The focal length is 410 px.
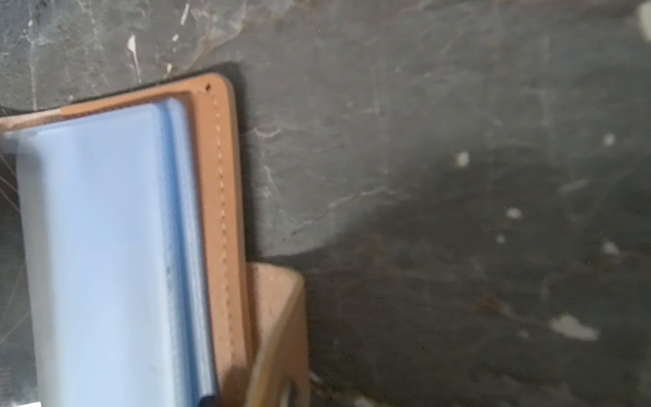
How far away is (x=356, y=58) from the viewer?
0.279 feet

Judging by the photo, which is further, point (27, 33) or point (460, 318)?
point (27, 33)

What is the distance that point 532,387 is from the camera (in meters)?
0.08

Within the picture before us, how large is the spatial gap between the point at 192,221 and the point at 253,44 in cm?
4.1

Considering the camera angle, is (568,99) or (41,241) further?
(41,241)

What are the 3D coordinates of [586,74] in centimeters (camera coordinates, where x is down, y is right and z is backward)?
(-2.0, 4.1, -7.6)

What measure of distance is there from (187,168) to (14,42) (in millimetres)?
80

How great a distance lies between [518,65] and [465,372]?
53 mm

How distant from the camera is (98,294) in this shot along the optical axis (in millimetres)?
100

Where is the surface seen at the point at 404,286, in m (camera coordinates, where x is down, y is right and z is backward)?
(0.015, 0.014, -0.087)

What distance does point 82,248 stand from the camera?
100mm

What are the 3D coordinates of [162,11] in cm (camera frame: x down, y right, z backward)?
(-4.6, -4.2, -9.6)

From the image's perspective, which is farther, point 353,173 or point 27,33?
point 27,33

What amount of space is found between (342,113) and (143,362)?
0.07m

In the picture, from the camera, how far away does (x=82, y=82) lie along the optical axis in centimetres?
10.5

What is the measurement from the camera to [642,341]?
7.9cm

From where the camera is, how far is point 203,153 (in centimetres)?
9.2

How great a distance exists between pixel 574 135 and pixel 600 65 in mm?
11

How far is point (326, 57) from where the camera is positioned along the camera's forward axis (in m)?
0.09

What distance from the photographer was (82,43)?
10.4 cm

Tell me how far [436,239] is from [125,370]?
80 millimetres
